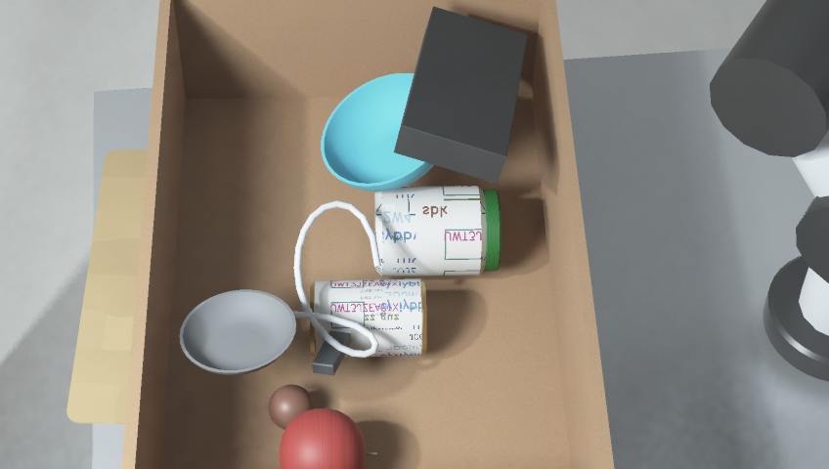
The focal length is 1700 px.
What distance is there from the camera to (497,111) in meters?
1.61

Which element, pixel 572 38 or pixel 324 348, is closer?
pixel 324 348

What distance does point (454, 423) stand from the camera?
160.3 cm

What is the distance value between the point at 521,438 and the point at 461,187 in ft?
0.85

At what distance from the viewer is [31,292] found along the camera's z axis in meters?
2.59

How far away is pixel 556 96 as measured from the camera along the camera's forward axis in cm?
164.0

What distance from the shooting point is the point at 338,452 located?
1493 mm

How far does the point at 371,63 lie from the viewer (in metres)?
1.82

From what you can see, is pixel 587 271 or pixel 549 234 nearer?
pixel 587 271

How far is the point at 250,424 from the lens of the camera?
1.60 metres

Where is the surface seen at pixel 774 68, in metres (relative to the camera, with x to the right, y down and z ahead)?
(0.299, -0.138, 1.411)

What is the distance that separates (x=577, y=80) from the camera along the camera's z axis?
6.193 feet

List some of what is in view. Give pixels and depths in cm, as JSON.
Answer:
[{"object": "block", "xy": [330, 355], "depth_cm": 155.9}, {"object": "ball", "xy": [288, 405], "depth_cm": 156.5}]

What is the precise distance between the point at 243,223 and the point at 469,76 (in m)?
0.29

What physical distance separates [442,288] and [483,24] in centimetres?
26.9

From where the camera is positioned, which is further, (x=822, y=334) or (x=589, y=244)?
(x=589, y=244)

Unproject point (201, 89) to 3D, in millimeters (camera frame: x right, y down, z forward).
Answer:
(-231, -157, 1843)

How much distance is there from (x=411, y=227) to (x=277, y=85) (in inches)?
11.42
